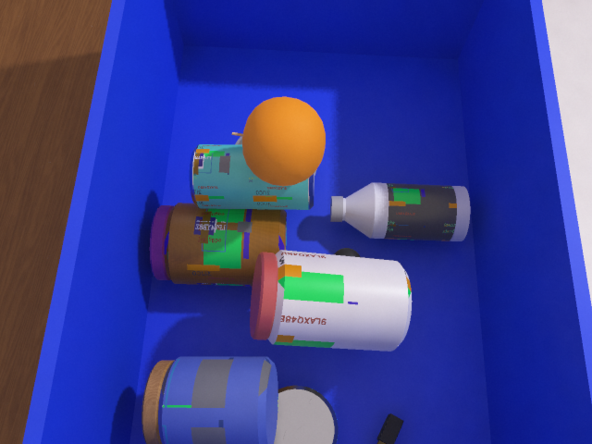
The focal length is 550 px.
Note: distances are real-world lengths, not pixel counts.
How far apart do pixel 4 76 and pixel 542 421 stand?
74.4 cm

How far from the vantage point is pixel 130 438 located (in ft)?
1.877

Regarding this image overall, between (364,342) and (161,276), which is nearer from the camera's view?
(364,342)

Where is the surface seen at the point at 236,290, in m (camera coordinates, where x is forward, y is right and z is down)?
(0.630, -0.068, 0.079)

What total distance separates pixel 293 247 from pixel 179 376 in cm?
21.5

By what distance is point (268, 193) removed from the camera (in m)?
0.542

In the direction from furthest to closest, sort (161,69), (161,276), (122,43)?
1. (161,69)
2. (161,276)
3. (122,43)

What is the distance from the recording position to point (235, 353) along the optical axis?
604mm

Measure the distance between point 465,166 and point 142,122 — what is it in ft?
1.292

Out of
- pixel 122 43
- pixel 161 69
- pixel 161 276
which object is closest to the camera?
pixel 122 43

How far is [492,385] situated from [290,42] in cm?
49.5

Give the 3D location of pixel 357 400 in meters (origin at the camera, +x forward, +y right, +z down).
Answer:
(0.587, 0.066, 0.191)

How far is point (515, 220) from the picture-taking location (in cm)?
52.8

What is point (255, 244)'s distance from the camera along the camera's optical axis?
55.9 centimetres

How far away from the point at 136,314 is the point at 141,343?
0.041 metres

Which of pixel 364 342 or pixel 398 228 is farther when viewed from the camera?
pixel 398 228

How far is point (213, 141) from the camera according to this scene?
2.296ft

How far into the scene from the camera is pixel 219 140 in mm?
700

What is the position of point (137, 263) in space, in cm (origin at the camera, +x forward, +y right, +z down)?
(57.3, -16.3, 4.2)

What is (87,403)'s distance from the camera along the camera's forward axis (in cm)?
44.9

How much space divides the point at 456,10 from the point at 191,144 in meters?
0.369

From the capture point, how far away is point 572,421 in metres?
0.406
